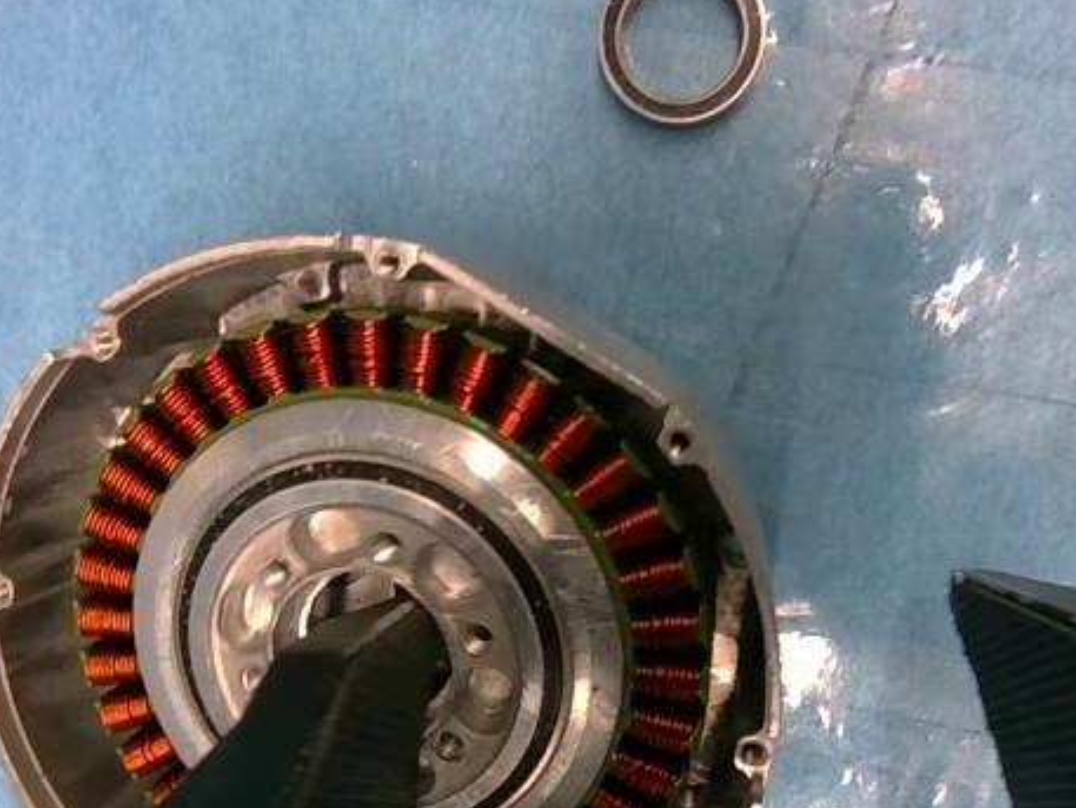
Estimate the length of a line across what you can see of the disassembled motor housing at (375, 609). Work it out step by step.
Physical span ~ 9.9 cm
Edge pixels: (4, 426), (760, 799)
Span in the image = sqrt((760 - 4)**2 + (799 - 426)**2) = 843 px
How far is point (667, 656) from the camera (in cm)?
10.5
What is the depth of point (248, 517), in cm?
10.1
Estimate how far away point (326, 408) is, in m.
0.097
